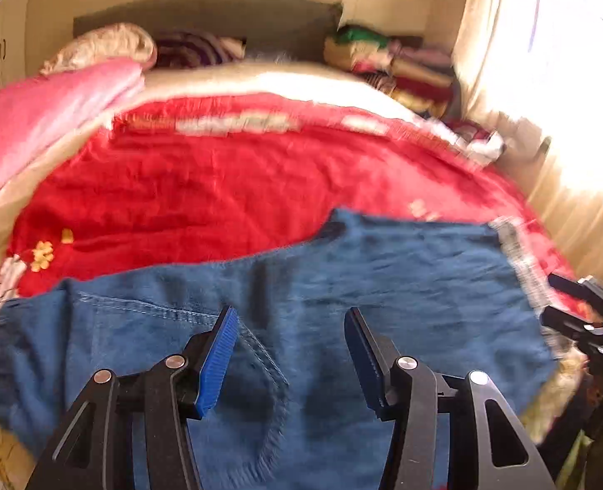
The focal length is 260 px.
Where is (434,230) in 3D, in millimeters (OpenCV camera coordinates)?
(140, -15, 244)

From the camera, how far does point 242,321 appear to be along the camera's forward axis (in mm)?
139

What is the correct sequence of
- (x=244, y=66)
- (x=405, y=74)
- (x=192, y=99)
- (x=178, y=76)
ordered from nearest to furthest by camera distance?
(x=192, y=99), (x=178, y=76), (x=244, y=66), (x=405, y=74)

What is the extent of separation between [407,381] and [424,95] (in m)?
1.929

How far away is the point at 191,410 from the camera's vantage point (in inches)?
2.28

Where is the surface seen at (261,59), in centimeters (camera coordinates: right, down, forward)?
(-26.8, -131.4, 144.9)

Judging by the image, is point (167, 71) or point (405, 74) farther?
point (405, 74)

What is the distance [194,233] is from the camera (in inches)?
7.73

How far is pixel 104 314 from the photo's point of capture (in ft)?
0.340

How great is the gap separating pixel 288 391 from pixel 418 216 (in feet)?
0.806

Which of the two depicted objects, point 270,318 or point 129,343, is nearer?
point 129,343

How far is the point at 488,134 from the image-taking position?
3.933ft

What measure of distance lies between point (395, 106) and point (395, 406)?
1013 millimetres

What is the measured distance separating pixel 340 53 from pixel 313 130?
1.514m

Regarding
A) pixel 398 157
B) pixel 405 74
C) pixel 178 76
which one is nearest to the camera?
pixel 398 157

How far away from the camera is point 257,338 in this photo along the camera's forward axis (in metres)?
0.132

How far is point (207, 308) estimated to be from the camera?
141mm

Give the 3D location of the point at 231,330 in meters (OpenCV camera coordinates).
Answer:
(-0.030, 0.037, 0.103)

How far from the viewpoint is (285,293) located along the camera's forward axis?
159 millimetres

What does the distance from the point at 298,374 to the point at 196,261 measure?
4.28 inches

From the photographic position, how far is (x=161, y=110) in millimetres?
407

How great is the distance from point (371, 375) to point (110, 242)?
0.713ft

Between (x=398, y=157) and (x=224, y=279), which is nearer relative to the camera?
(x=224, y=279)
